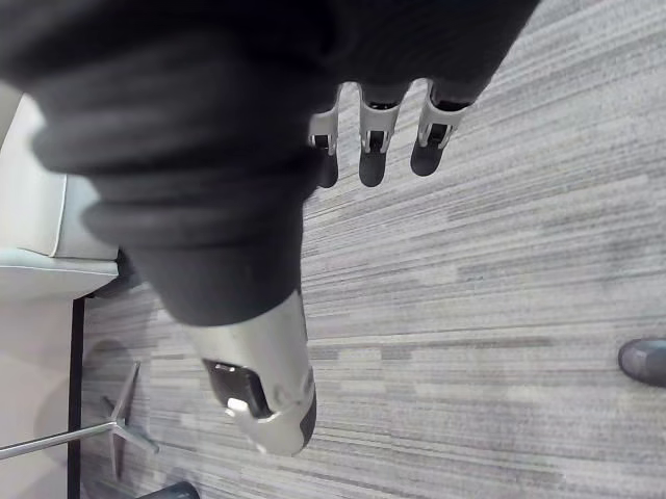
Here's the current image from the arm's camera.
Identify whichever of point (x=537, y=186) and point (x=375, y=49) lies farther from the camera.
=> Point (x=537, y=186)
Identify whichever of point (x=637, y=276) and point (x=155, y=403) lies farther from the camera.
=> Point (x=155, y=403)
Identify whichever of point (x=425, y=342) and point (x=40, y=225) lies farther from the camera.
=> Point (x=40, y=225)
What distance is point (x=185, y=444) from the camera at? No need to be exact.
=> 941mm
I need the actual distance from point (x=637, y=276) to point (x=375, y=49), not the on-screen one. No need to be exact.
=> 572mm
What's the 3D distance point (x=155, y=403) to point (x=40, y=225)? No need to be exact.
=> 675mm
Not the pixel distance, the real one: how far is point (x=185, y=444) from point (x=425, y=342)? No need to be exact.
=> 805mm
